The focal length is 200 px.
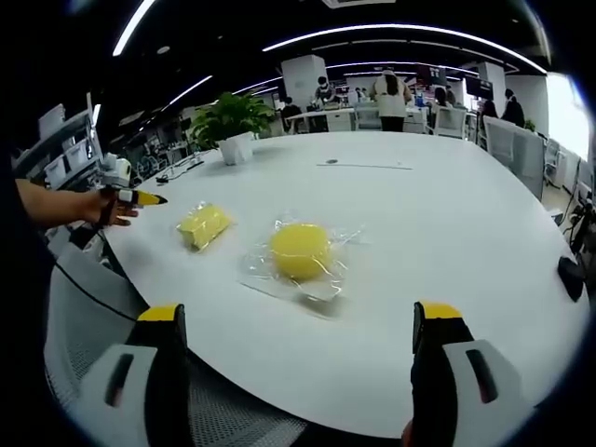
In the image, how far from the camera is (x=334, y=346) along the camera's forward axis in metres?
0.164

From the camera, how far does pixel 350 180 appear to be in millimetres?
472

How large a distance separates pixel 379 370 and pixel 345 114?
10.924ft

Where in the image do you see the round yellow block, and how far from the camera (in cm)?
(301, 250), 23.8 cm

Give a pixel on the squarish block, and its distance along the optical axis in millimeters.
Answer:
(203, 223), 344 millimeters

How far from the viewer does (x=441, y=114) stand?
166.8cm

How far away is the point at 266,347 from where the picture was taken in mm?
173

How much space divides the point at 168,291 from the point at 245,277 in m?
0.146

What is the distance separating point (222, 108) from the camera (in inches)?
25.99

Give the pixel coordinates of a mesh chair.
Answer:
[93,317]

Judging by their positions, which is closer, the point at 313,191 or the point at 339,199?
the point at 339,199

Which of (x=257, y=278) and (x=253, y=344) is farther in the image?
(x=257, y=278)

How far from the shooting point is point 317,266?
0.234m

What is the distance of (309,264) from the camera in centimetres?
23.2

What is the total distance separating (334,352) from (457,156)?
751mm

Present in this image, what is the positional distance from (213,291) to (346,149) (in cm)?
67.4

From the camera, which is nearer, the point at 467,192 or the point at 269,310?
the point at 269,310

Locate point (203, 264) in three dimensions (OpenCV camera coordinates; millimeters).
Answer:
(-165, 77, 302)

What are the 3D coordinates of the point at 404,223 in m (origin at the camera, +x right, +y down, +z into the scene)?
(0.178, 0.005, 0.299)

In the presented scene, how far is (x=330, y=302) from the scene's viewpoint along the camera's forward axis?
0.211 metres
